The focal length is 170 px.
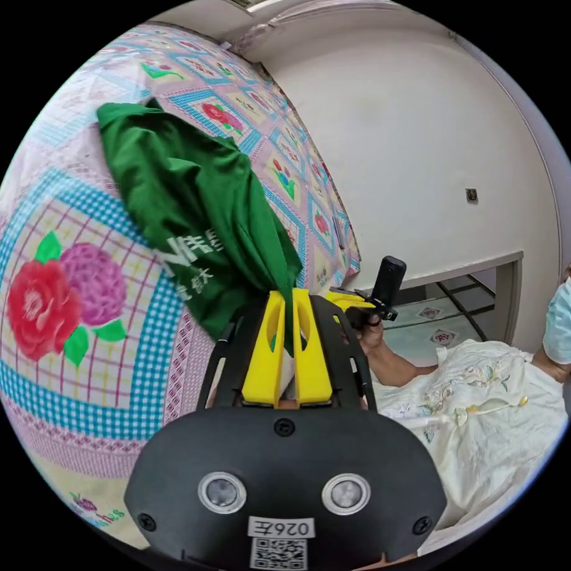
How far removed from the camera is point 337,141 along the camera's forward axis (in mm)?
1003

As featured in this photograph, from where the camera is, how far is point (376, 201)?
1067mm

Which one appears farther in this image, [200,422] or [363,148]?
[363,148]

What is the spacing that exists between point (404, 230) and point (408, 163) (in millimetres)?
493

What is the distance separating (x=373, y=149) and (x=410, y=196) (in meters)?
0.421

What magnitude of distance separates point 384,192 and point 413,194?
20.7 cm

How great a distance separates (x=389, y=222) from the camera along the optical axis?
1.080 m

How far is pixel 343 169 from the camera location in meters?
1.081

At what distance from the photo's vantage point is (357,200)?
113.1cm

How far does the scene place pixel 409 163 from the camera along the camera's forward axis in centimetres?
83.1

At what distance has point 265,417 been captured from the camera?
0.155 ft

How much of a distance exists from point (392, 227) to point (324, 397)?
135.4 centimetres

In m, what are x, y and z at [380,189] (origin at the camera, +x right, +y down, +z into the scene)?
(0.663, -0.685, 1.017)

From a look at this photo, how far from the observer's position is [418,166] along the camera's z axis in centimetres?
80.6

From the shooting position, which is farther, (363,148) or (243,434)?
(363,148)

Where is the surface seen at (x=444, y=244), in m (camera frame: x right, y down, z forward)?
(1.131, -0.311, 0.902)

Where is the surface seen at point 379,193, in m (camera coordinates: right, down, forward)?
(0.661, -0.660, 1.029)

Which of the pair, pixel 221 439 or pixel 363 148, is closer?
pixel 221 439

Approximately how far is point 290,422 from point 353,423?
2.1 centimetres

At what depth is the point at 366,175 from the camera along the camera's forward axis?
102.0cm

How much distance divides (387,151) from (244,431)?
1.470 m
